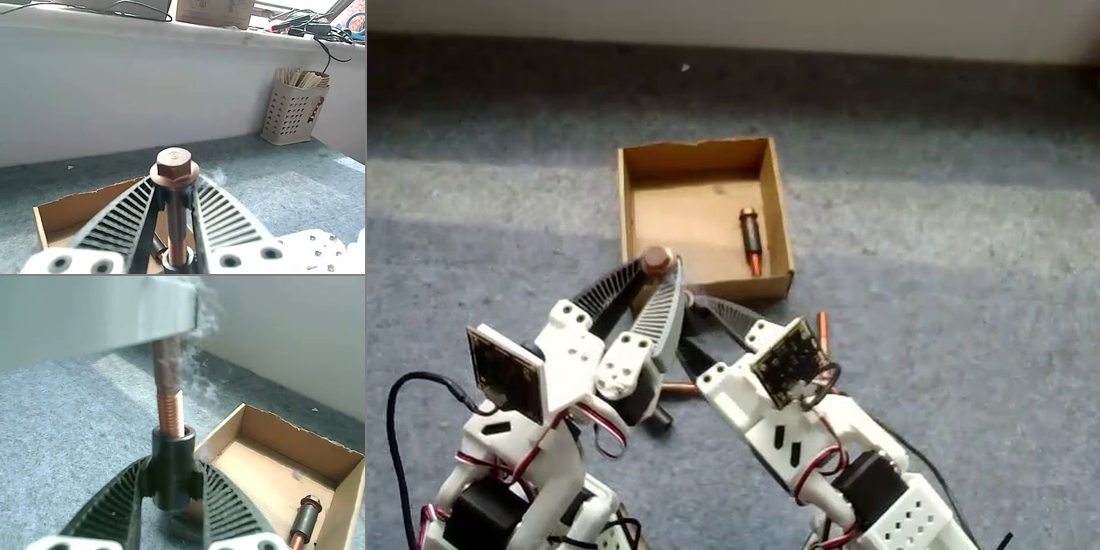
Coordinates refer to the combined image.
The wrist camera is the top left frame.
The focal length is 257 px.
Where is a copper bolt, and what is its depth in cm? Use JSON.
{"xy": [176, 219], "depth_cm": 12.5}
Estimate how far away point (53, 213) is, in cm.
32.8
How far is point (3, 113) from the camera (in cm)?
42.2
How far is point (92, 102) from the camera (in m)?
0.478
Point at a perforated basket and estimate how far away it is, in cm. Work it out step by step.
Location: (292, 109)
Endpoints: (286, 144), (300, 88)
Span in pixels = sqrt((300 - 286)^2 + (144 - 88)^2) = 58 px
True span ≈ 15.3 cm
Distance from the camera = focal length * true span / span in pixels = 257 * 15.3 / 58 = 67.8 cm
